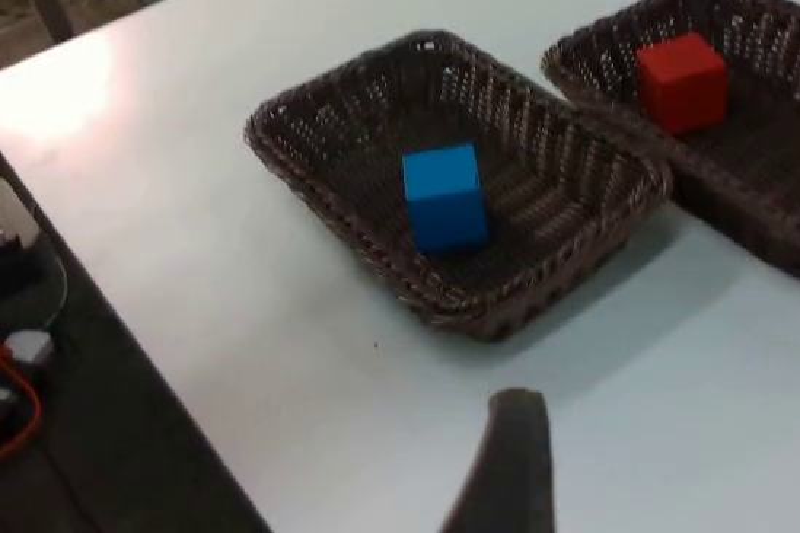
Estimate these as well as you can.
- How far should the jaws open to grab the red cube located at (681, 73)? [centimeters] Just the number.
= 6.4
